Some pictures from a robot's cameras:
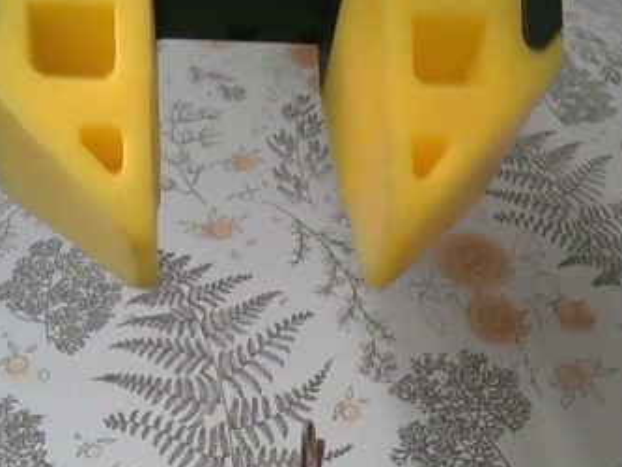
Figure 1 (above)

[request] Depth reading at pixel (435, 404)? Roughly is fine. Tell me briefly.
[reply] Looks like 308 millimetres.
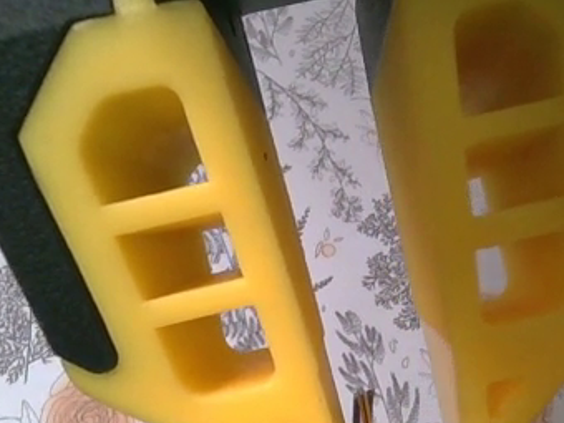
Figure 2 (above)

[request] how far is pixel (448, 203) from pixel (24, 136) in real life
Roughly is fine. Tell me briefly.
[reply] Somewhere around 42 millimetres.
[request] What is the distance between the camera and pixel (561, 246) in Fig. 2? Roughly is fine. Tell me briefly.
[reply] Around 70 millimetres.
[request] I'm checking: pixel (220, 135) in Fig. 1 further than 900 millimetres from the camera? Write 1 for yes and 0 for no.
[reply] 0
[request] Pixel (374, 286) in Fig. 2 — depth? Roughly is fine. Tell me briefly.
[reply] About 333 millimetres.
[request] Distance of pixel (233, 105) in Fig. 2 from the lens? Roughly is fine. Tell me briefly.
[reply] Roughly 65 millimetres from the viewpoint.
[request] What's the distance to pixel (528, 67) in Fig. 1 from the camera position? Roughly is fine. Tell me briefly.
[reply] 102 millimetres, roughly.
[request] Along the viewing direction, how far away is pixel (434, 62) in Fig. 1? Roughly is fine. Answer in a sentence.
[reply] Its depth is about 107 millimetres.
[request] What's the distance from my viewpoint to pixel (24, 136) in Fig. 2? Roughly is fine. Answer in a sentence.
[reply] The camera is 65 millimetres from pixel (24, 136) in Fig. 2.
